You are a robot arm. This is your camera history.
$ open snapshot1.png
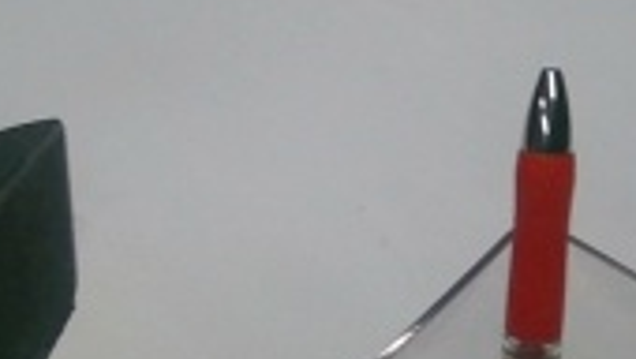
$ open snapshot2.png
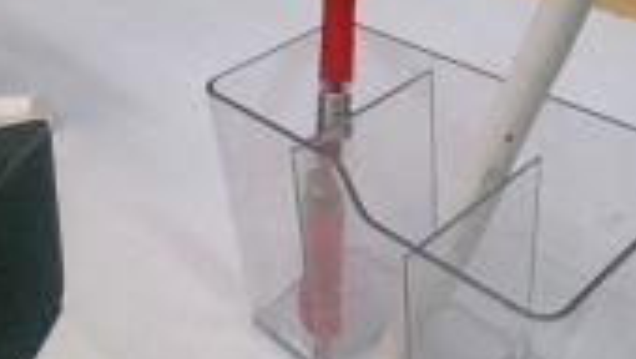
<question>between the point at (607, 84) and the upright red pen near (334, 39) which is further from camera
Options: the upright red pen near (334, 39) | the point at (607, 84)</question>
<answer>the point at (607, 84)</answer>
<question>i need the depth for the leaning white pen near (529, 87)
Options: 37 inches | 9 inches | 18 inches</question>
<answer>9 inches</answer>
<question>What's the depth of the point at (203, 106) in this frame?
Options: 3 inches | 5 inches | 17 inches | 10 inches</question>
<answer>17 inches</answer>
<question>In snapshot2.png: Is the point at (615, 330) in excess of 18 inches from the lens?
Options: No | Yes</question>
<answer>No</answer>
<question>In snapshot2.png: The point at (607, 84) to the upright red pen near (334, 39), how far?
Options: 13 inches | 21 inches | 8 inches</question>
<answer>8 inches</answer>
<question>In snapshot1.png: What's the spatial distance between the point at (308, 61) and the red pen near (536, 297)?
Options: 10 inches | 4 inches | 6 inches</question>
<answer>10 inches</answer>
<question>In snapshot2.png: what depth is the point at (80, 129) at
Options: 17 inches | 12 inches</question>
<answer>17 inches</answer>
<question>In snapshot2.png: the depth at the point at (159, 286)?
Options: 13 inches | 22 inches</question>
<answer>13 inches</answer>
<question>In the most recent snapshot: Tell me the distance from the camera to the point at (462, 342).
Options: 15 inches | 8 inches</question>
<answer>8 inches</answer>
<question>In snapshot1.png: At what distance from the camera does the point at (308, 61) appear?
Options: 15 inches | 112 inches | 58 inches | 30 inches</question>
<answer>15 inches</answer>
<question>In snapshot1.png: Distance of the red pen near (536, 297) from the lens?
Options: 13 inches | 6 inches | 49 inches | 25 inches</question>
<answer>6 inches</answer>
